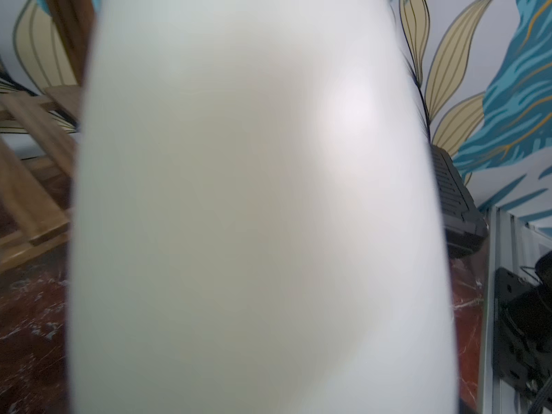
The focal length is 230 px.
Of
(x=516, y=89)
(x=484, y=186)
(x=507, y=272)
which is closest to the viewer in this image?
(x=507, y=272)

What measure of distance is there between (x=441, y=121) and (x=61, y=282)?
0.757m

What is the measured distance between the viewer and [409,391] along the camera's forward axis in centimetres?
6.5

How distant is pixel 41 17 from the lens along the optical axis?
359 mm

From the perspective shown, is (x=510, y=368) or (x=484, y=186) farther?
(x=484, y=186)

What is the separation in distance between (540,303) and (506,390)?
0.381ft

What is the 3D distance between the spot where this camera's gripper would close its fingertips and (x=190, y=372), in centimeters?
3.8

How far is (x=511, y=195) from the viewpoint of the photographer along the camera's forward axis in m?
0.530

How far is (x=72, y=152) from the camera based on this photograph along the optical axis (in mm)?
215

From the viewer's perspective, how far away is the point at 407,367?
69 millimetres

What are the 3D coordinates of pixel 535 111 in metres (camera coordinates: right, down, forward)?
(0.512, -0.176, 0.446)

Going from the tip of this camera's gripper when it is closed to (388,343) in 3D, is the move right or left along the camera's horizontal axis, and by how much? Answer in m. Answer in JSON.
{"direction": "right", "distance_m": 0.039}

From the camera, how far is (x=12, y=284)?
0.887ft

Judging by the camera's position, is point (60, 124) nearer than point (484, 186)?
Yes

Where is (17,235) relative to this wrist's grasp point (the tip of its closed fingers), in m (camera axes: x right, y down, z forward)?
(-0.176, -0.032, 0.063)

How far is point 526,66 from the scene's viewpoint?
427mm

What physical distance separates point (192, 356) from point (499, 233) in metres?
0.673

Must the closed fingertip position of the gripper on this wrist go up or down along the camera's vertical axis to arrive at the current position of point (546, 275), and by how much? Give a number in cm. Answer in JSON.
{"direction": "down", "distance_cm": 3.2}

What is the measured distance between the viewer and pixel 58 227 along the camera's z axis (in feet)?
0.534

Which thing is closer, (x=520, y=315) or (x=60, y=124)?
(x=60, y=124)

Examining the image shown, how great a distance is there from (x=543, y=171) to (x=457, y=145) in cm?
16.3

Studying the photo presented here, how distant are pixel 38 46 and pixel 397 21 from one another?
685 millimetres

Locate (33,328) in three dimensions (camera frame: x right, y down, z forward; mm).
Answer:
(-254, 119, 246)

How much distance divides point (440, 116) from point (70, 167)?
27.04 inches

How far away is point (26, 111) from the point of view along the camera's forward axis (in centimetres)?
24.3

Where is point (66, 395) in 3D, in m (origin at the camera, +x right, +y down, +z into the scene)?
(-0.194, 0.163, 0.217)

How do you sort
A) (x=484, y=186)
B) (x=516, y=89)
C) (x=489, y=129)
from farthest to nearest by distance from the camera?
(x=484, y=186) → (x=489, y=129) → (x=516, y=89)
